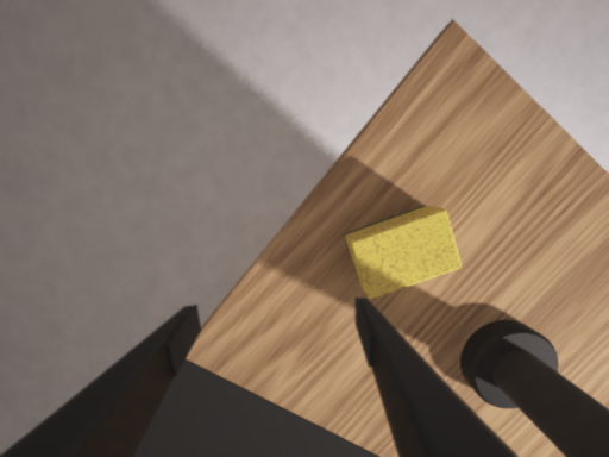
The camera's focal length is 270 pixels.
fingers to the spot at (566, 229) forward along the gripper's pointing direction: 0.186 metres
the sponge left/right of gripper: Right
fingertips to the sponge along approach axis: 0.145 metres
